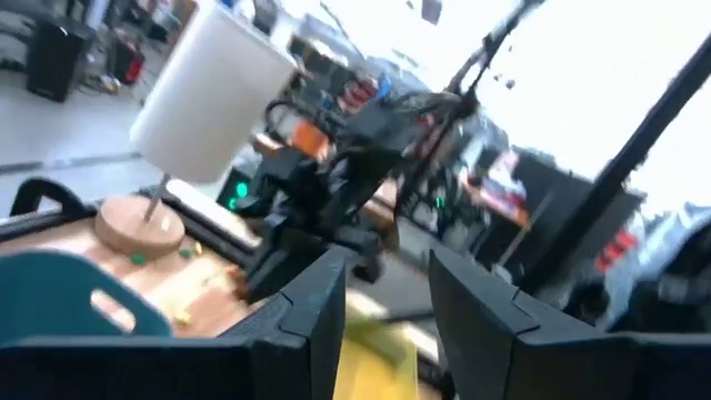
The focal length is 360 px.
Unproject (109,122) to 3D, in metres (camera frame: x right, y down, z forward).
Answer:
(-2.151, -0.695, 3.086)

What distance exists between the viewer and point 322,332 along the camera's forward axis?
0.227ft

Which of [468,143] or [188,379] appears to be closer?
[188,379]

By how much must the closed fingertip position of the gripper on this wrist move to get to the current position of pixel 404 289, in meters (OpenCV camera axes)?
(0.408, 0.747, 3.084)

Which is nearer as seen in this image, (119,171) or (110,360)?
(110,360)

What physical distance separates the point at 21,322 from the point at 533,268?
0.718 m

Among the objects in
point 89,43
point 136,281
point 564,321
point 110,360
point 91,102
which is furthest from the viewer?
point 91,102

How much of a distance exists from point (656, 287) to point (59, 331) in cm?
266.7

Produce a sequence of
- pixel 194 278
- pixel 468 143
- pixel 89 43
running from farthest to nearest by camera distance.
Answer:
pixel 468 143, pixel 89 43, pixel 194 278

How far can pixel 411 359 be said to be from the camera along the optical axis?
0.681m

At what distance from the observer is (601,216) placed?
613mm

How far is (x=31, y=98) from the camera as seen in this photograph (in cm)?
274.4

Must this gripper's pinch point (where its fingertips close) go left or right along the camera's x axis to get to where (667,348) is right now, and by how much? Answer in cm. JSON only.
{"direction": "right", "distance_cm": 2.0}

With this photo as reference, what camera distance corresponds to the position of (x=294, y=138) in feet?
6.688

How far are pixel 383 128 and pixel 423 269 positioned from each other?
337.0 cm

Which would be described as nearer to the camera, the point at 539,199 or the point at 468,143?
the point at 539,199

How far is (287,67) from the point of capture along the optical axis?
1.763ft

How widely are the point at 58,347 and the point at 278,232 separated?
12.05 inches

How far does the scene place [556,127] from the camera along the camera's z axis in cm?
420.5

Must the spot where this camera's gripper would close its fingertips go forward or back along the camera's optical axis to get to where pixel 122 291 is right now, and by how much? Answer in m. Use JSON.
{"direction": "forward", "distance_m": 0.269}

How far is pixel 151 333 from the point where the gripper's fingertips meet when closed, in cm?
35.9

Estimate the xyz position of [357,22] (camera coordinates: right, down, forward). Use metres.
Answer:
(-0.009, -2.496, 4.960)

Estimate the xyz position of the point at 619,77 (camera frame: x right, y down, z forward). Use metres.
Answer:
(2.711, -1.304, 3.688)

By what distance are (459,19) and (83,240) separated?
5.034 metres

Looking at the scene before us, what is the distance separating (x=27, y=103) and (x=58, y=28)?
2.084 feet

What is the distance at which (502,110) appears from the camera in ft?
14.358

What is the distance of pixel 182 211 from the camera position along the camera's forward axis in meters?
0.780
